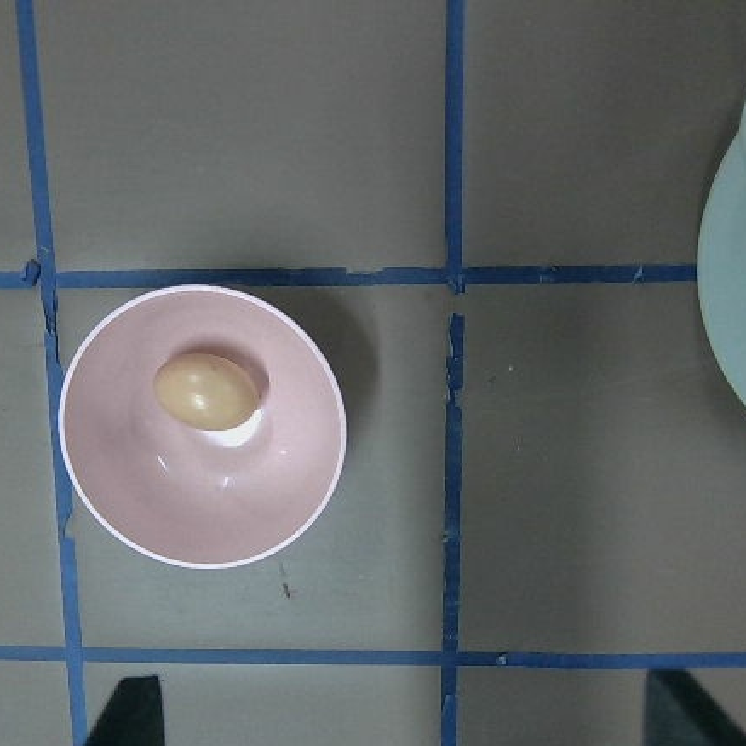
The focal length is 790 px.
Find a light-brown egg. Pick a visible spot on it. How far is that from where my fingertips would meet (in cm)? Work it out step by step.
Where the fingertips would meet: pixel (397, 694), depth ~ 16.0 cm
Light-brown egg: pixel (205, 390), depth ~ 44.1 cm
Forward = object depth - fingertip depth = 44.1 - 16.0 = 28.1 cm
Right of the fingertips ~ -8.7 cm
Down from the fingertips ~ -6.8 cm
Total distance = sqrt(forward**2 + right**2 + down**2) = sqrt(28.1**2 + (-8.7)**2 + (-6.8)**2) = 30.2 cm
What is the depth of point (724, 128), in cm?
43.7
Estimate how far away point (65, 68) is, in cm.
44.5
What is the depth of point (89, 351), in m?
0.405
